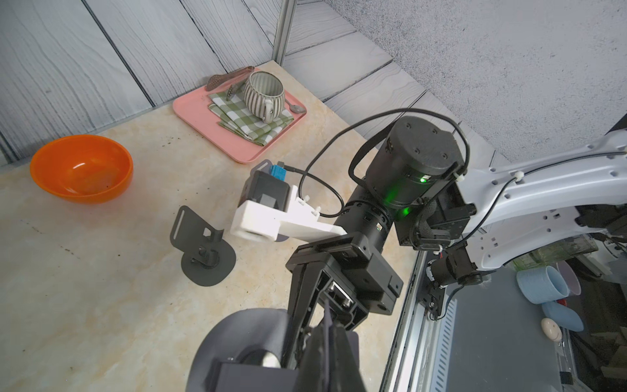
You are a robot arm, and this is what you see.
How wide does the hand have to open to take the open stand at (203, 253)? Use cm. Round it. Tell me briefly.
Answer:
The width of the open stand at (203, 253) is 9cm.
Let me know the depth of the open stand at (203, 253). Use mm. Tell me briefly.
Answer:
Along the camera's viewing axis, the open stand at (203, 253) is 335mm out.
